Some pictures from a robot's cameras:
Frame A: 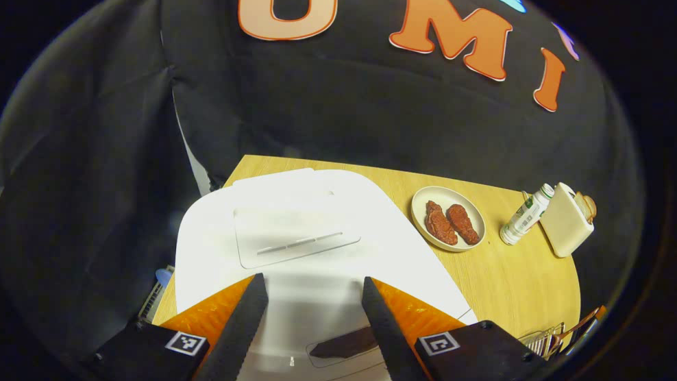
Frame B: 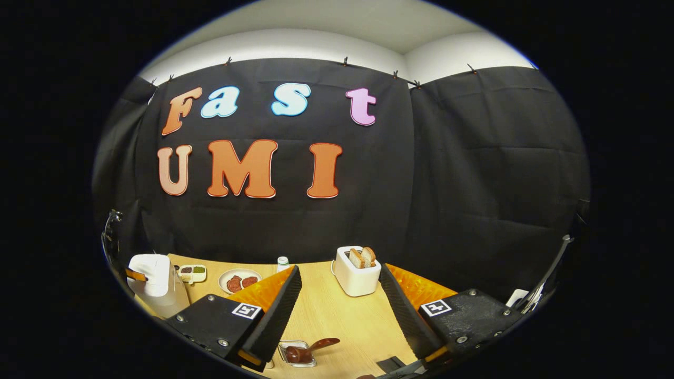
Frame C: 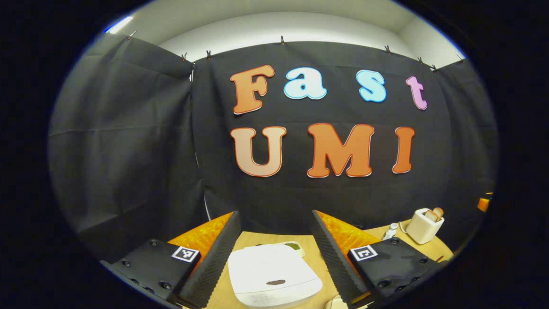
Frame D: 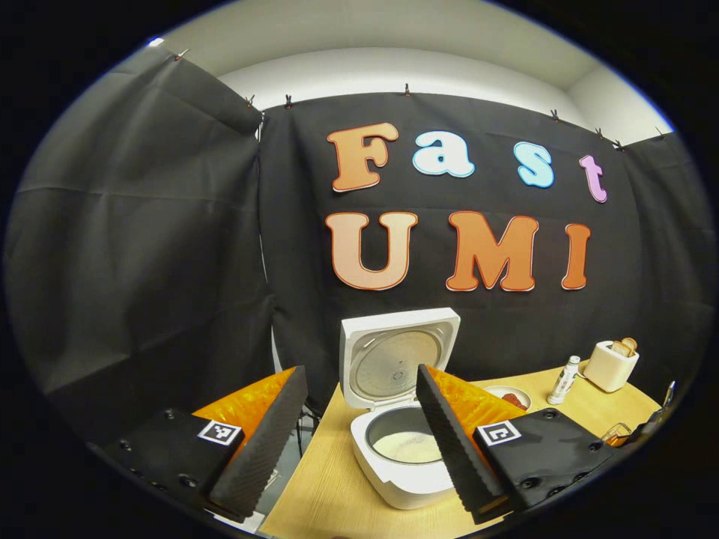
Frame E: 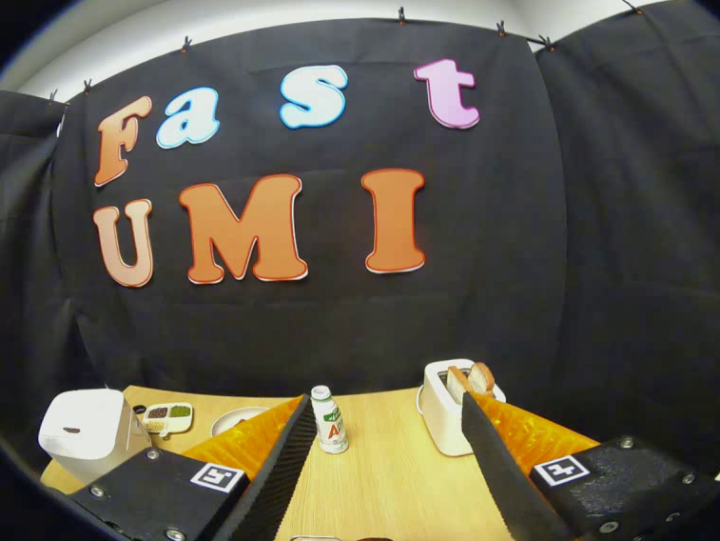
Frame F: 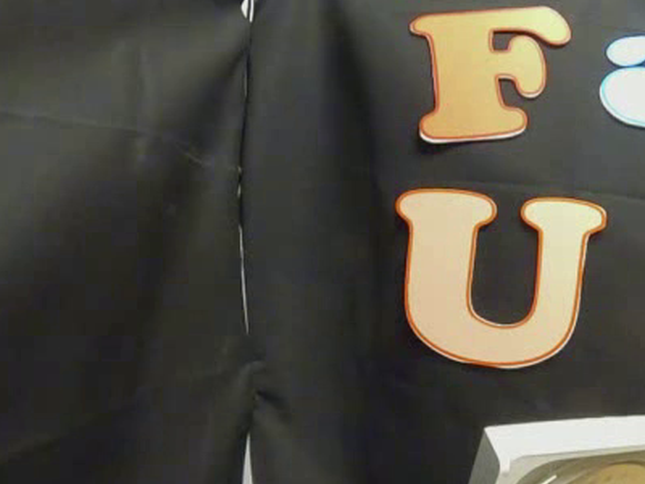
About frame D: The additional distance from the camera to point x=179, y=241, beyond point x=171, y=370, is 0.09 metres.
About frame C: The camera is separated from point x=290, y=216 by 0.85 metres.
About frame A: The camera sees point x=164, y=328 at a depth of 0.06 metres.
